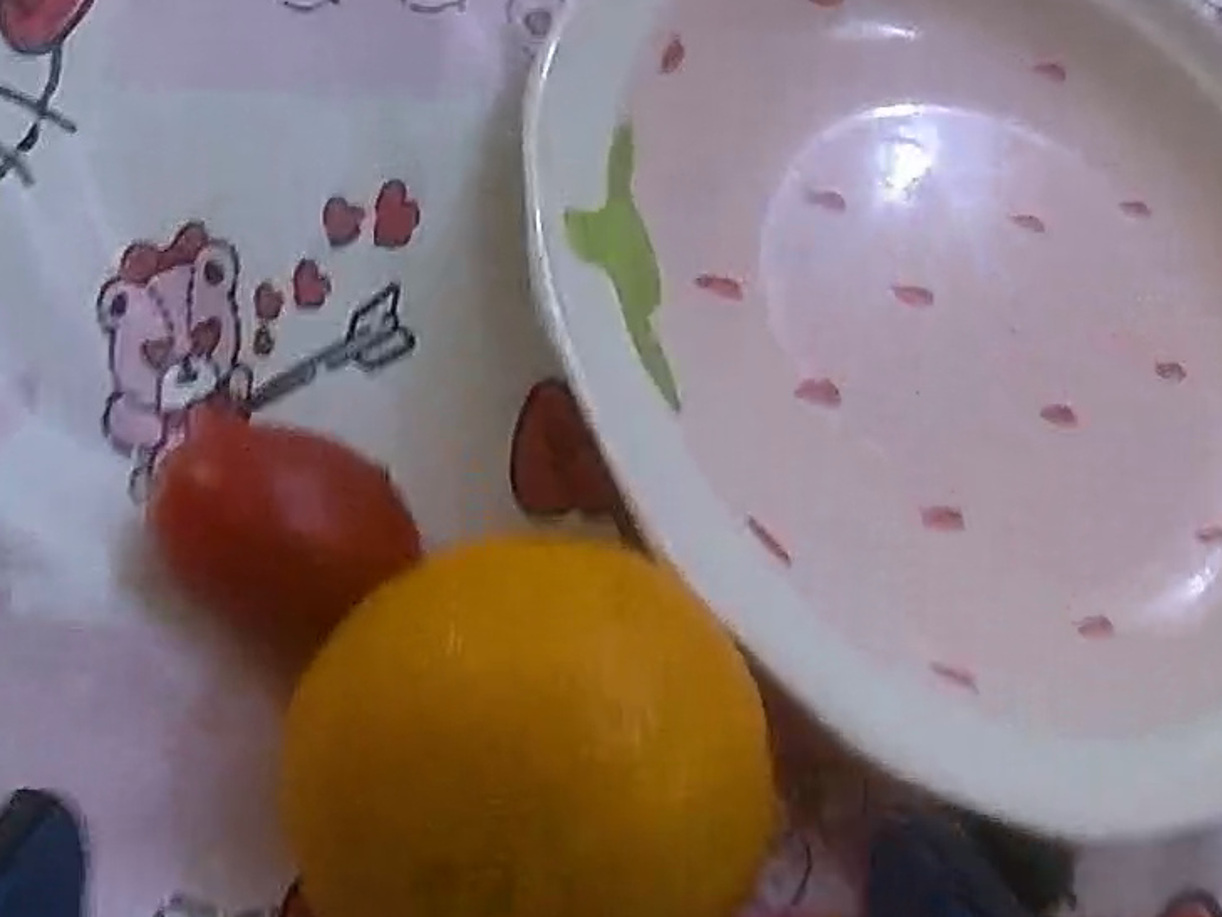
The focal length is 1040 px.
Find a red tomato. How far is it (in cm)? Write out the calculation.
Location: (275, 525)
Edges: (221, 615), (335, 440)
Apparent span = √((335 - 221)² + (615 - 440)²) = 209 px
True span ≈ 2.8 cm
Depth = focal length × true span / apparent span = 1040 × 2.8 / 209 = 13.9 cm
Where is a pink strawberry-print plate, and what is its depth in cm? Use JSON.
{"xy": [973, 327], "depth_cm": 18.0}
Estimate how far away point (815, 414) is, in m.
0.171
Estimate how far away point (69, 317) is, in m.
0.151
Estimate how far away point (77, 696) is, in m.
0.138
